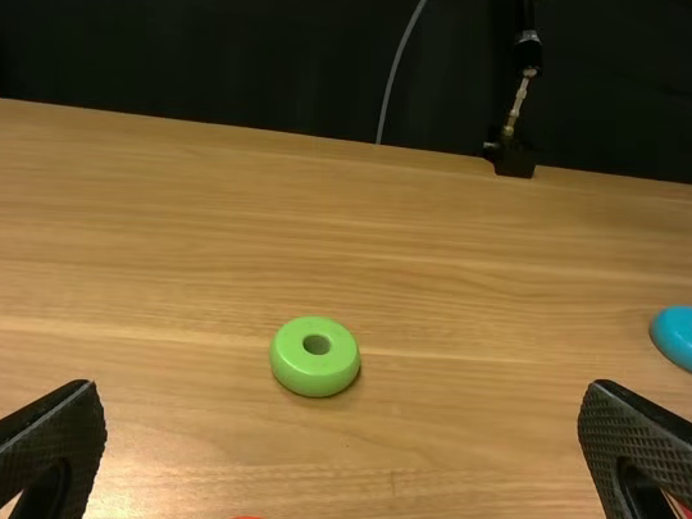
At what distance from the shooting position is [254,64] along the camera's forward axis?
605 mm

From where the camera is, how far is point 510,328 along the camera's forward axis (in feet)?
1.20

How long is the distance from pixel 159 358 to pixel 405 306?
17.1 centimetres

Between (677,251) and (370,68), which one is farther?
(370,68)

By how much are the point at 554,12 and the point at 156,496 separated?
672 millimetres

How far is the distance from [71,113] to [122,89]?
0.272 ft

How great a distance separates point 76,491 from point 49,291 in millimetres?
288

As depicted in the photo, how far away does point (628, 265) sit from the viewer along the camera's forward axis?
1.535 feet

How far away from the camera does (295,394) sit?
0.28 m

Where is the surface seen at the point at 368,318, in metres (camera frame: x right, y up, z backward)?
(0.015, -0.040, -0.348)

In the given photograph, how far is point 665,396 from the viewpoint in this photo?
1.092ft

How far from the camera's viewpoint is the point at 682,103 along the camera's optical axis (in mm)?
701

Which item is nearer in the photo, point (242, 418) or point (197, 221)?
point (242, 418)

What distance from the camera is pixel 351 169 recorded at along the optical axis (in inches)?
21.33

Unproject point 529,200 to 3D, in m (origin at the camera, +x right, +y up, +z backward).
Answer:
(0.201, 0.065, -0.552)

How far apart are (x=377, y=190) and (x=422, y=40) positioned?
0.757ft

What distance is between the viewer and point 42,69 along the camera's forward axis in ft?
1.93

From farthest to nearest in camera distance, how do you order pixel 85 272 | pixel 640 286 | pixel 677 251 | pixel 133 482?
1. pixel 677 251
2. pixel 640 286
3. pixel 85 272
4. pixel 133 482

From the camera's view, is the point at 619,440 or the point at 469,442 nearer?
the point at 619,440

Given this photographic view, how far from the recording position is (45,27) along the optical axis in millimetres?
564

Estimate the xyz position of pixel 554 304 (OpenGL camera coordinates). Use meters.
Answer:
(0.163, -0.035, -0.398)

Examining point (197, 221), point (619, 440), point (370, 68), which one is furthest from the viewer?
point (370, 68)

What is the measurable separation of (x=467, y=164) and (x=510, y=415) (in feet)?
1.23
